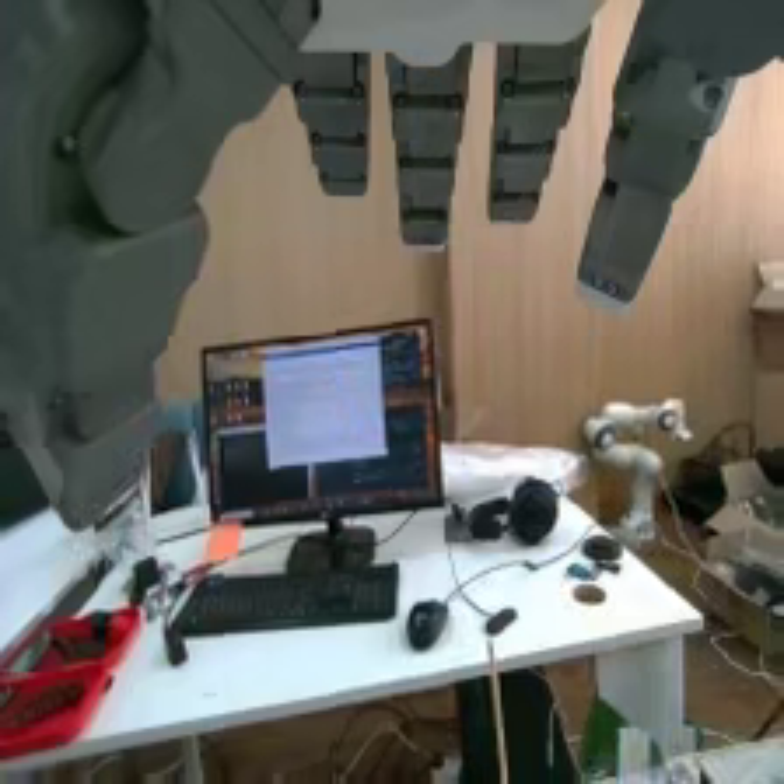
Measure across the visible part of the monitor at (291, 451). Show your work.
Physical span ≈ 53.6 cm
Opposite edges: (207, 458), (438, 439)
Span in pixels = √((438 − 207)² + (458 − 439)²) = 232 px
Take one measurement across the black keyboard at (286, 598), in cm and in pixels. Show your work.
Physical span ≈ 44.4 cm
Opposite edges: (182, 607), (398, 590)
Span in pixels = √((398 − 182)² + (607 − 590)²) = 217 px
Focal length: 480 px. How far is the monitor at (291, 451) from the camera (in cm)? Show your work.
Distance = focal length × physical span / span in pixels = 480 × 53.6 / 232 = 110.9 cm
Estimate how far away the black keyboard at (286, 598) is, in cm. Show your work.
Distance = focal length × physical span / span in pixels = 480 × 44.4 / 217 = 98.2 cm
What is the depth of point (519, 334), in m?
2.640
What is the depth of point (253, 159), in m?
2.582
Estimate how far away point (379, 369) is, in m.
1.098
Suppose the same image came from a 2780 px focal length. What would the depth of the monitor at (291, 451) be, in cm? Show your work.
Distance = focal length × physical span / span in pixels = 2780 × 53.6 / 232 = 642.3 cm
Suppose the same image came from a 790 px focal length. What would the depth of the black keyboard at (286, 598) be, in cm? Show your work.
Distance = focal length × physical span / span in pixels = 790 × 44.4 / 217 = 161.6 cm
